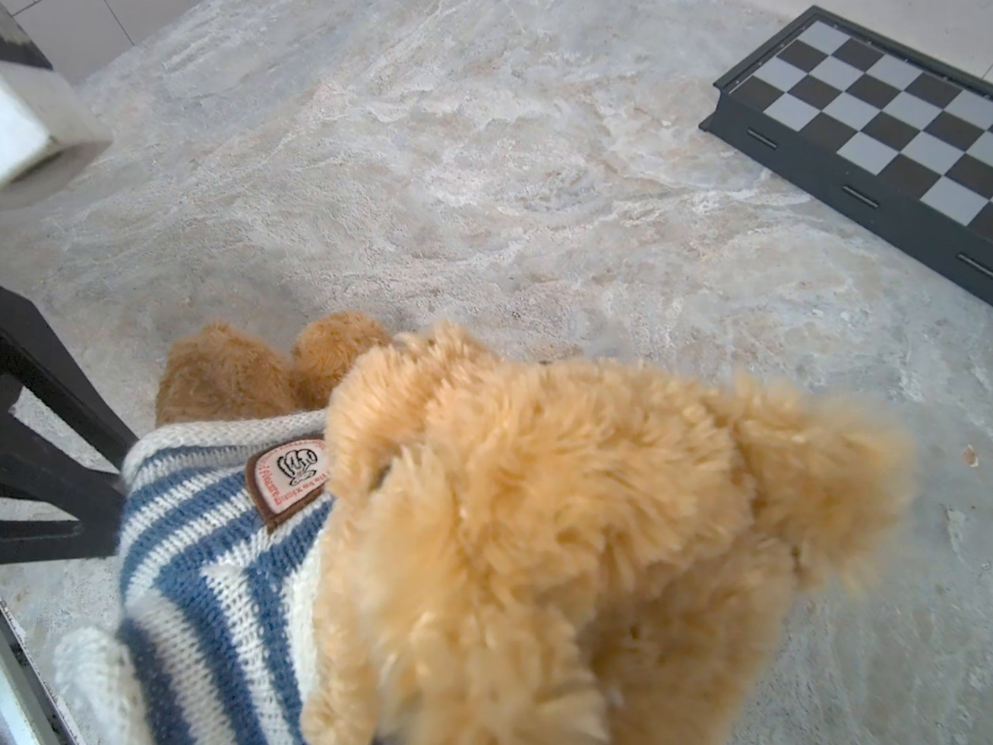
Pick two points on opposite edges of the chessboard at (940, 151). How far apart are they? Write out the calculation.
Physical size ≈ 13.3 cm
Edge pixels: (887, 239), (984, 82)
Size in pixels = √((984 - 887)² + (239 - 82)²) = 185 px
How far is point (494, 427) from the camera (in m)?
0.082
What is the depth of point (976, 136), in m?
0.339
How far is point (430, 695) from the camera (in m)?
0.063
